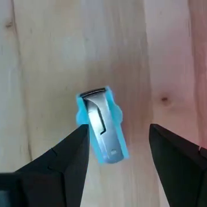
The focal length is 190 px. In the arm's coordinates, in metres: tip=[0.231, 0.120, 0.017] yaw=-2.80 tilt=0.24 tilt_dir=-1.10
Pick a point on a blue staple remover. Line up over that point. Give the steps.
Blue staple remover: at (100, 126)
Where the gripper would land: (122, 126)
Error right in the image ≈ -0.014 m
Error up in the image ≈ 0.001 m
Image right, in the arm's axes = (cos(yaw), sin(yaw)) = (cos(-2.80), sin(-2.80)) = (-0.942, -0.335)
Image up, in the arm's axes = (-sin(yaw), cos(yaw)) = (0.335, -0.942)
Move = error right * image right + error up * image up = -0.014 * (-0.942, -0.335) + 0.001 * (0.335, -0.942) = (0.014, 0.004) m
New position = tip + move = (0.231, 0.120) + (0.014, 0.004) = (0.245, 0.124) m
Distance to move = sqrt(0.014^2 + 0.004^2) = 0.015 m
Lined up before moving (within 0.02 m)? 0.015 < 0.02, so yes
